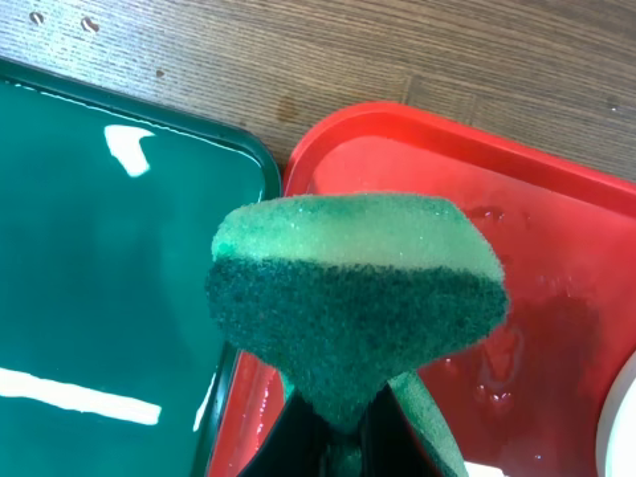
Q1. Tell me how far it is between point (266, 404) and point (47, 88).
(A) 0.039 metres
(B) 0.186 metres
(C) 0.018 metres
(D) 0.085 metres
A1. (B) 0.186 metres

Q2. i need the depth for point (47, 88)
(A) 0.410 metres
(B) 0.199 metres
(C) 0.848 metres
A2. (B) 0.199 metres

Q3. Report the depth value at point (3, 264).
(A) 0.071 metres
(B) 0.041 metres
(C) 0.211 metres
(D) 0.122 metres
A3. (C) 0.211 metres

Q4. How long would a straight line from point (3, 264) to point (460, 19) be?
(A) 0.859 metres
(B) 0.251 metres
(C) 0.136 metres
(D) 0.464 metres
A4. (B) 0.251 metres

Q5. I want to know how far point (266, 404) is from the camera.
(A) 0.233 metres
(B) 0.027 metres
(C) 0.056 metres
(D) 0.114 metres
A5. (A) 0.233 metres

